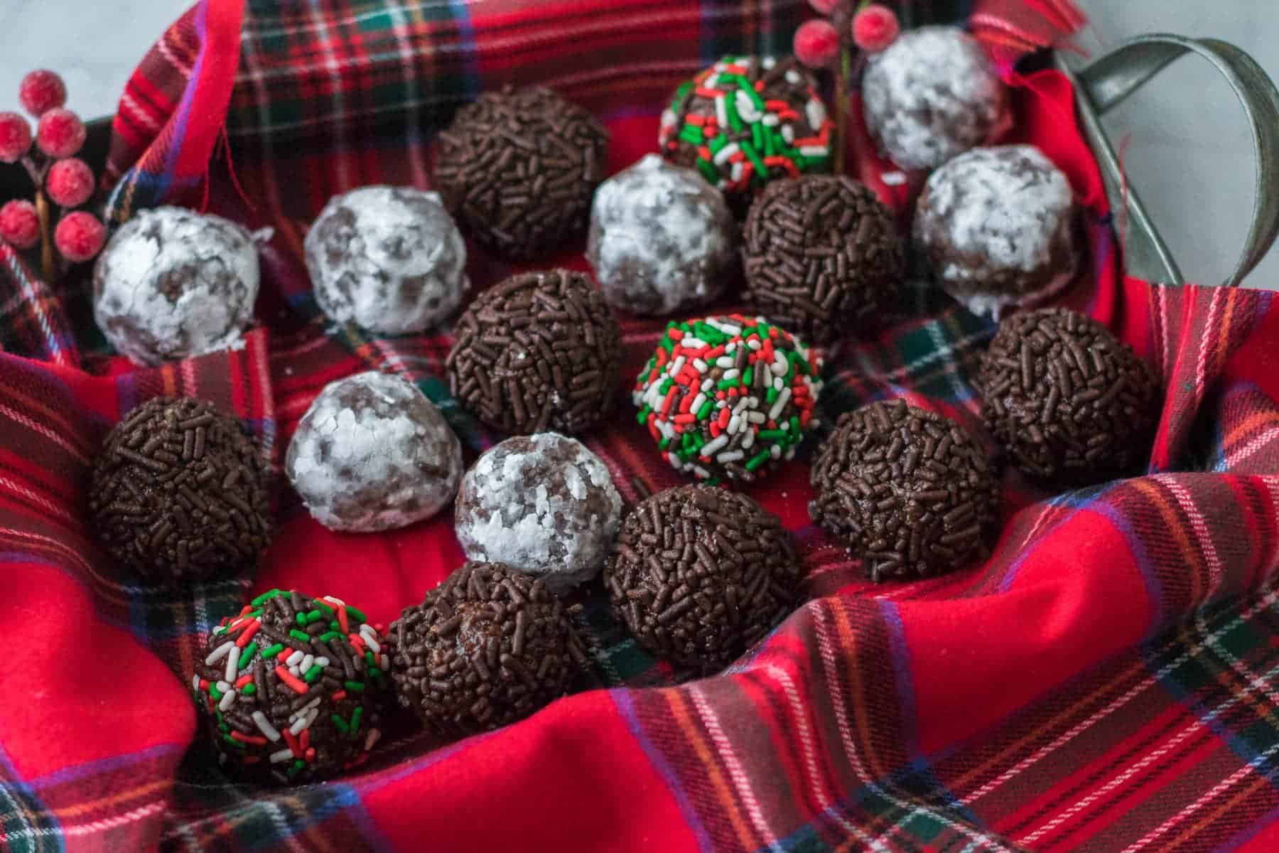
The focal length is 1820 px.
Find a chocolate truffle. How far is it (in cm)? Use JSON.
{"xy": [293, 687], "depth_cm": 29.6}
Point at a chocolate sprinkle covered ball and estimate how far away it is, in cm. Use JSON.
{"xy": [484, 650], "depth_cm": 29.7}
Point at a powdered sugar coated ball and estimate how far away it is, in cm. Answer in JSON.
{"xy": [374, 454], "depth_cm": 32.9}
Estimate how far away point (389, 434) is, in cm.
33.0
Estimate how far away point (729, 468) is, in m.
0.340
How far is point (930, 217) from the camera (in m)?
0.366
